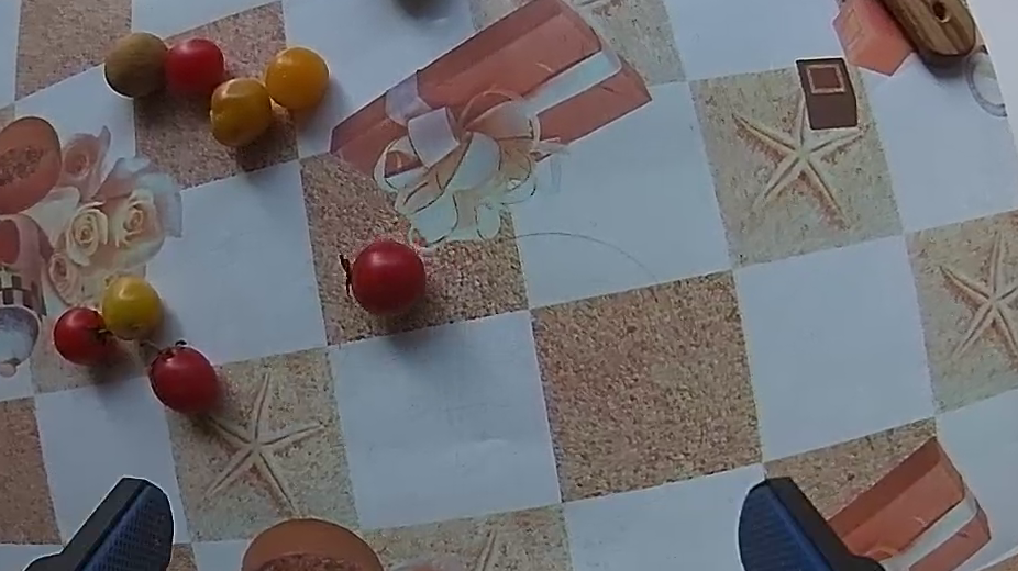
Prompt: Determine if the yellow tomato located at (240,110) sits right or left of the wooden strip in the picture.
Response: Left

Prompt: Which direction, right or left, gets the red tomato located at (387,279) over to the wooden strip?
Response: Right

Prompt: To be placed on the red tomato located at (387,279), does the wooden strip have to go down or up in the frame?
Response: Down

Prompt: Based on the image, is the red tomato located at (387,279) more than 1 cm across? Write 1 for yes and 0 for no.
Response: 1

